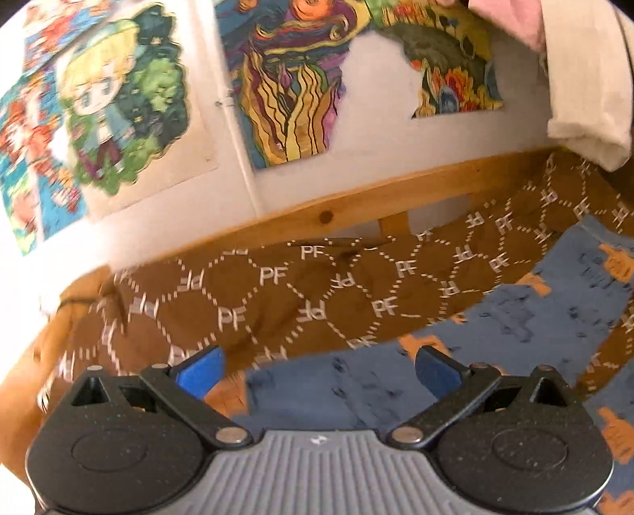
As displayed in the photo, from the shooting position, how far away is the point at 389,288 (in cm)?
37.9

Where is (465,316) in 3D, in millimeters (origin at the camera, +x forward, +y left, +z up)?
(322, -176, -68)

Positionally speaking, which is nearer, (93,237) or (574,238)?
(574,238)

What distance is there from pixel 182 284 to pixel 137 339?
89 mm

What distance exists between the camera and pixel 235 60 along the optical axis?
394mm

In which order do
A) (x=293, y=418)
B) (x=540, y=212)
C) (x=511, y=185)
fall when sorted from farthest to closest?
(x=511, y=185) > (x=540, y=212) > (x=293, y=418)

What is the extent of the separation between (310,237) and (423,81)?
33.6 cm

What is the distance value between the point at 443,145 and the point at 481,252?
0.670 feet

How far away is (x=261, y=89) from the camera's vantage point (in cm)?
41.6

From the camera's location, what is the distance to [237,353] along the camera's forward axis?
0.291m

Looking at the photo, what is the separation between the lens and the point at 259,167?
45.6 centimetres

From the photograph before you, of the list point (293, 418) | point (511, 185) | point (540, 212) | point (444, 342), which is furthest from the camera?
point (511, 185)

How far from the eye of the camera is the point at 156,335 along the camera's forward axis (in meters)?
0.277

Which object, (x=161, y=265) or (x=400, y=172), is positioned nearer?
(x=161, y=265)

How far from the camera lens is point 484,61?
16.44 inches

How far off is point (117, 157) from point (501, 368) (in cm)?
62.0

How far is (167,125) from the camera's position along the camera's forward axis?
1.362ft

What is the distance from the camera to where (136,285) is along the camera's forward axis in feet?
1.010

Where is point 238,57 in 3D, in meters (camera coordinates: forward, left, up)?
(0.392, 0.124, 0.321)

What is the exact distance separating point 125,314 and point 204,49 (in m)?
0.415

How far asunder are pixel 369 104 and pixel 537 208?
0.312 meters

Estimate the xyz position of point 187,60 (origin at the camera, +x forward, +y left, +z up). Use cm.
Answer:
(38.3, 20.9, 32.5)

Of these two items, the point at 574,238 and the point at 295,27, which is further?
the point at 295,27
